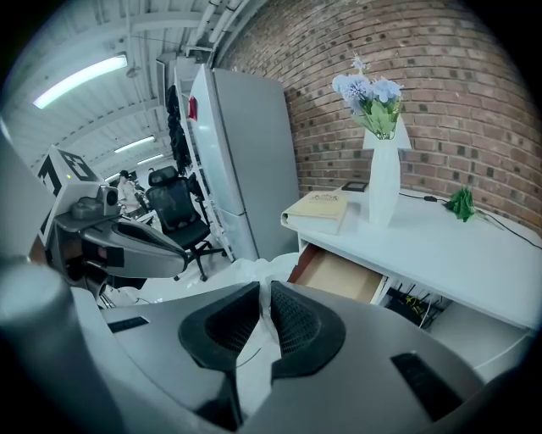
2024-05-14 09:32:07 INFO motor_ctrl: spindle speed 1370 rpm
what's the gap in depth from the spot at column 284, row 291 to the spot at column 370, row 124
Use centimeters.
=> 10.2 cm
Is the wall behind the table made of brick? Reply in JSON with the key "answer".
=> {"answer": "yes"}
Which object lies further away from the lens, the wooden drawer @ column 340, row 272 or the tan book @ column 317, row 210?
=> the wooden drawer
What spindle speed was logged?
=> The logged spindle speed was 1370 rpm.
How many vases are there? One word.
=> One
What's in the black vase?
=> The vase is white; it holds flowers.
